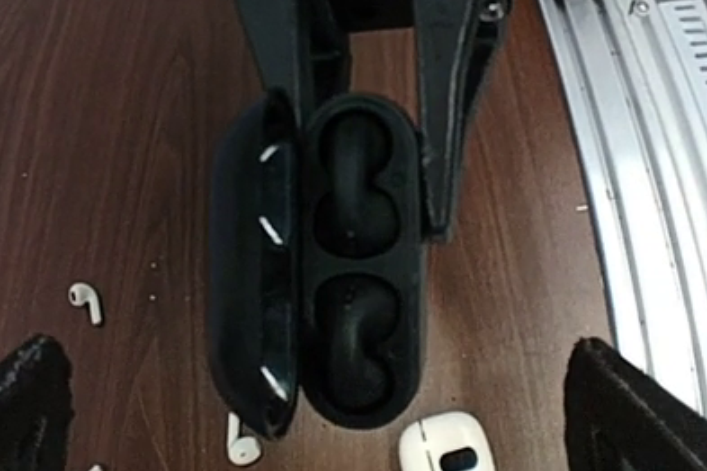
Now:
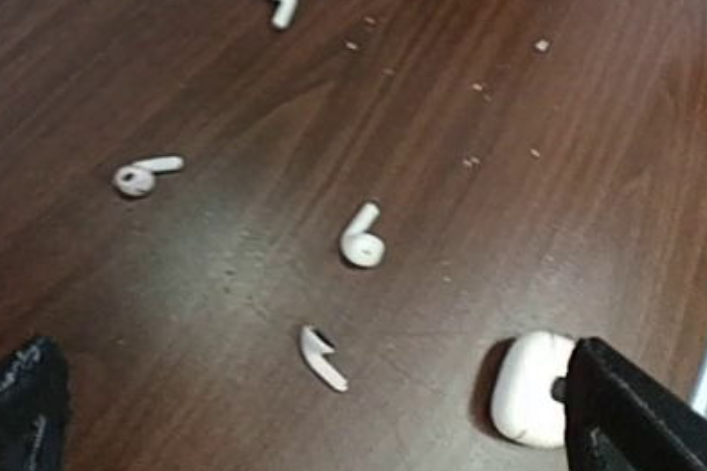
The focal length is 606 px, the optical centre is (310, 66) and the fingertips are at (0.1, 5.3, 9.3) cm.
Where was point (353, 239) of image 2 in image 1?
[232, 447]
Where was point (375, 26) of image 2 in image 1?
[158, 267]
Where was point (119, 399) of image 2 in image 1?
out of view
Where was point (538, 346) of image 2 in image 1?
[413, 438]
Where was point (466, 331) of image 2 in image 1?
[362, 456]
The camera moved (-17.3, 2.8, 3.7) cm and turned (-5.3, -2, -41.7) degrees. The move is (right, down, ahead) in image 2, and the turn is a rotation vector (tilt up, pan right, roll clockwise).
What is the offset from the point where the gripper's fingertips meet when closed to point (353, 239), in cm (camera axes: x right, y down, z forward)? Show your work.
In image 1: (232, 447)
Lens distortion: too large to triangulate
Estimated depth ≈ 26.7 cm
Right of the camera ≈ 1.9 cm
Down from the camera ≈ 7.9 cm
Offset = (right, down, depth) − fingertips = (1.9, 7.9, 26.7) − (0.1, 5.3, 9.3) = (1.8, 2.6, 17.4) cm
Is that point where the fingertips would close? no
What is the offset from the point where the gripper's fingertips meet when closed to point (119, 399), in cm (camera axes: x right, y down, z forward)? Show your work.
In image 1: out of view, so can't triangulate
Estimated depth ≈ 22.1 cm
Right of the camera ≈ -8.1 cm
Down from the camera ≈ 14.1 cm
Offset = (right, down, depth) − fingertips = (-8.1, 14.1, 22.1) − (0.1, 5.3, 9.3) = (-8.2, 8.8, 12.8) cm
Is that point where the fingertips would close? no
